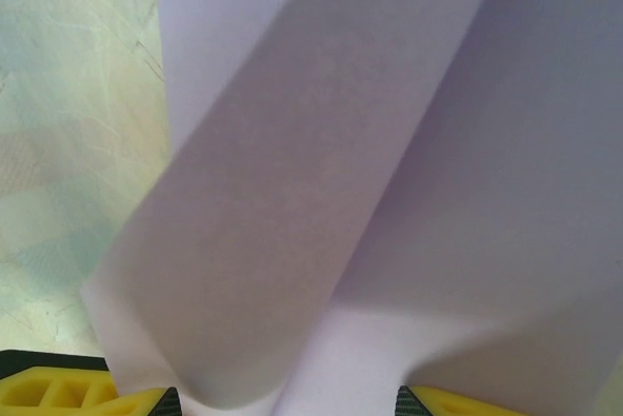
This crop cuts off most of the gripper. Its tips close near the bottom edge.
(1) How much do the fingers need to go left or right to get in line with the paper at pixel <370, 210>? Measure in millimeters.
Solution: right by 16 mm
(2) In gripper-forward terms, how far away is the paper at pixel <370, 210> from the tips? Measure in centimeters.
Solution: 0.7 cm
